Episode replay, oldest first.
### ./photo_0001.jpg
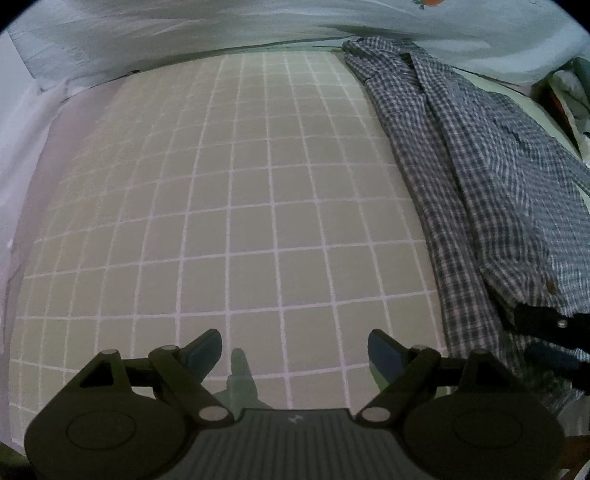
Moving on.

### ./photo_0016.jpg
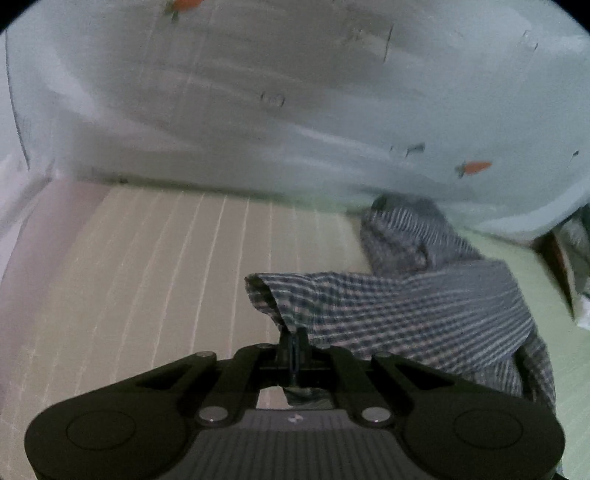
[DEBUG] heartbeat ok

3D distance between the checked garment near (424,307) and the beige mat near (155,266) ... 323 millimetres
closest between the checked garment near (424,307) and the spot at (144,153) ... The checked garment near (424,307)
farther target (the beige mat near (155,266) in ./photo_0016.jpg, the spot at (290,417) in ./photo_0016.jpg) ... The beige mat near (155,266) in ./photo_0016.jpg
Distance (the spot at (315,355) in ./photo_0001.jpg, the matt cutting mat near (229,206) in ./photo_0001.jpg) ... 144 millimetres
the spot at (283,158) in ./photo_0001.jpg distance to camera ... 265 millimetres
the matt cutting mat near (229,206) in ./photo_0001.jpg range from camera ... 233 millimetres
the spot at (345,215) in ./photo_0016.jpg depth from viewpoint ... 453 millimetres
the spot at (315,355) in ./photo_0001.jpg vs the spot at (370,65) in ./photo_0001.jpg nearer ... The spot at (315,355) in ./photo_0001.jpg
